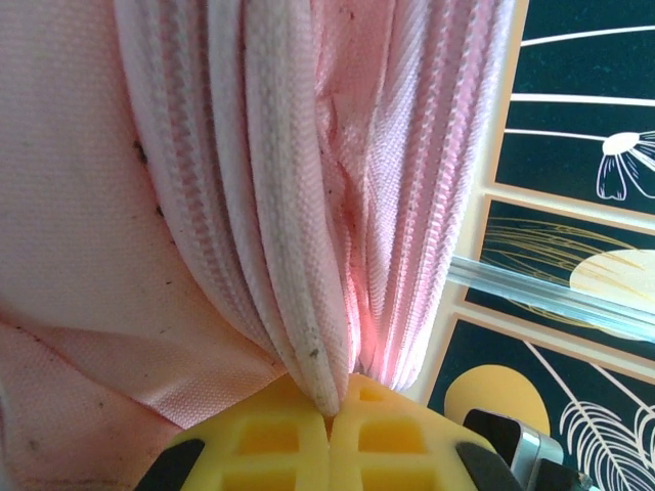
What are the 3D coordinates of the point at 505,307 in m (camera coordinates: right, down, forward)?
(0.367, 0.122, 0.825)

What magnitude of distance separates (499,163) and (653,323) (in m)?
0.443

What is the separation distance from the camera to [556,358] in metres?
0.757

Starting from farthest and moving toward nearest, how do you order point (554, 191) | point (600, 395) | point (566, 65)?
1. point (600, 395)
2. point (554, 191)
3. point (566, 65)

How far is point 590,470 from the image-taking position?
65.7 centimetres

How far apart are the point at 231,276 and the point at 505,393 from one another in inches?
31.61

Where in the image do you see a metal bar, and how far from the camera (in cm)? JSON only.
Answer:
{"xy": [553, 292], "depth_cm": 79.4}

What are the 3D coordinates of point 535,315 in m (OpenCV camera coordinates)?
(0.420, 0.135, 0.804)

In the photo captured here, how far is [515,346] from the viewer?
0.782 meters

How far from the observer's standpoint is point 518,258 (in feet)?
2.531

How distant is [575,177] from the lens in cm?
56.3

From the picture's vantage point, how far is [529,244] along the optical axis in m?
0.726

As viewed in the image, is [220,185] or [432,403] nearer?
[220,185]

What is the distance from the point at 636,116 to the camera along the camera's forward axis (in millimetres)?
457

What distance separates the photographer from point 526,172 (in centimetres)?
59.2

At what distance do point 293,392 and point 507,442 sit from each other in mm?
137

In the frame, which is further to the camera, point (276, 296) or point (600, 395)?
point (600, 395)
